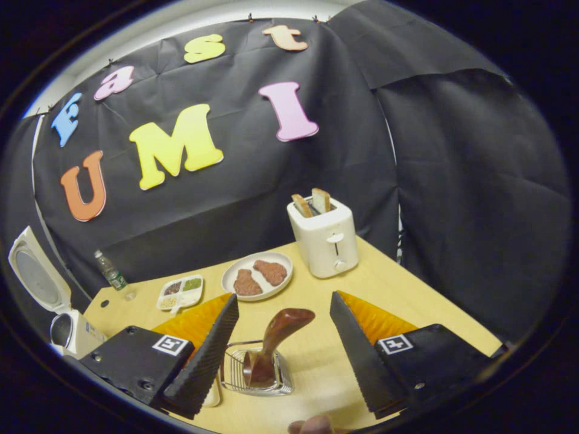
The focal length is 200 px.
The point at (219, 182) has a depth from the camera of 0.646 meters.
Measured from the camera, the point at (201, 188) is 0.634 meters away.
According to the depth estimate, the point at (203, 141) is 0.612 meters from the camera.
